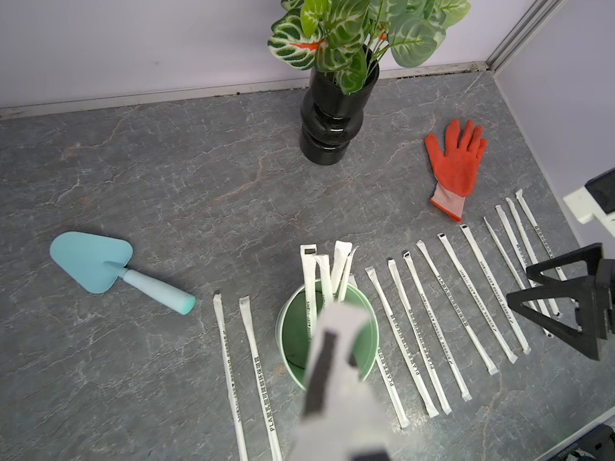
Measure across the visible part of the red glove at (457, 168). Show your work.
Physical size ≈ 10.2 cm
Edges: (430, 160), (476, 174)
Size in pixels = √((476 - 430)² + (174 - 160)²) = 48 px
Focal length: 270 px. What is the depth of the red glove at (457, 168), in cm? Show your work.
Distance = focal length · physical size / size in pixels = 270 · 10.2 / 48 = 57.4 cm
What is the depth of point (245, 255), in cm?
43.2
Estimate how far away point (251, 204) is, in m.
0.459
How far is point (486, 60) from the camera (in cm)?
70.4
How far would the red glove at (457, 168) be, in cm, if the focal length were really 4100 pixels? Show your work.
Distance = focal length · physical size / size in pixels = 4100 · 10.2 / 48 = 871.2 cm
